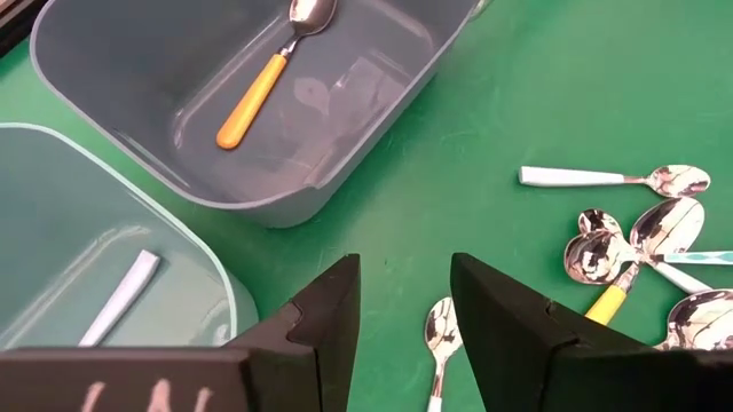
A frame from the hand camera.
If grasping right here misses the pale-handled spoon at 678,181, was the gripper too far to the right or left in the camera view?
left

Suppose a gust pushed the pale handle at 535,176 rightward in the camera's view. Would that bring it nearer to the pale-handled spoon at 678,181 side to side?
yes

